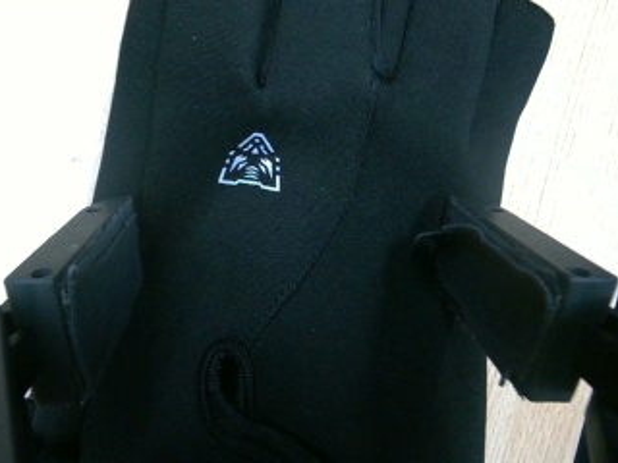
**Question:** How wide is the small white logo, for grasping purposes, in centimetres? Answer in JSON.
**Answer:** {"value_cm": 1.2}

